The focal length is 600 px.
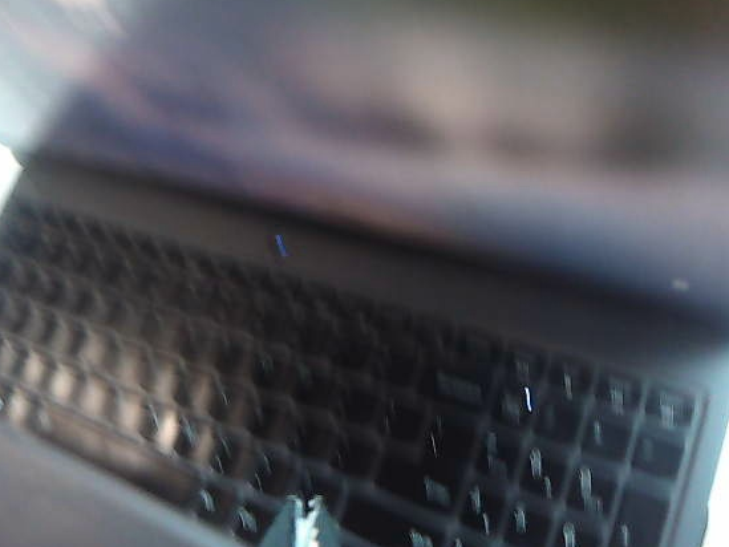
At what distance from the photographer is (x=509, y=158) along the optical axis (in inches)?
5.73

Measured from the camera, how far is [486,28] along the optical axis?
106 mm

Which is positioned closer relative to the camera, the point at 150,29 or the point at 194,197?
the point at 150,29

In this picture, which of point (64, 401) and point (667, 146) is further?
point (64, 401)

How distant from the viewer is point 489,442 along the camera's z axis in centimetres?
21.6

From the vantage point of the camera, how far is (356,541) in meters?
0.222

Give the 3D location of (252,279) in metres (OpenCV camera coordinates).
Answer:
(-0.049, 0.003, 0.265)

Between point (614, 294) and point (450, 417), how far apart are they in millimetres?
72

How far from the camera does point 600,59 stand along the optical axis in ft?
0.341

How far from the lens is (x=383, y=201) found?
0.200 meters

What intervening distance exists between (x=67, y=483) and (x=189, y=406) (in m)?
0.068

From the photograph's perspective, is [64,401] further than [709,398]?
Yes

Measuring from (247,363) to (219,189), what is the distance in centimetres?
7.4

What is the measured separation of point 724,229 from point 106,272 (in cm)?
25.7

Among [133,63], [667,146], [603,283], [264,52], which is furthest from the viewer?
[603,283]

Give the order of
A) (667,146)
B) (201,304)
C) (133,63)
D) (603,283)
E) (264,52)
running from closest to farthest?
(667,146) < (264,52) < (133,63) < (603,283) < (201,304)

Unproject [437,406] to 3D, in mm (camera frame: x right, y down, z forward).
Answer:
(27, 49, 225)

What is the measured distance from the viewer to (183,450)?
254 mm

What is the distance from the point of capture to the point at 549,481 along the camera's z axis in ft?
0.677

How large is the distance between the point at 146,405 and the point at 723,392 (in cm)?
22.2

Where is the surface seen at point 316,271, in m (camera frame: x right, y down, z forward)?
(-0.020, -0.001, 0.256)

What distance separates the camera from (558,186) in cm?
15.1

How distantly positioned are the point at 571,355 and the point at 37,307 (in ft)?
0.823
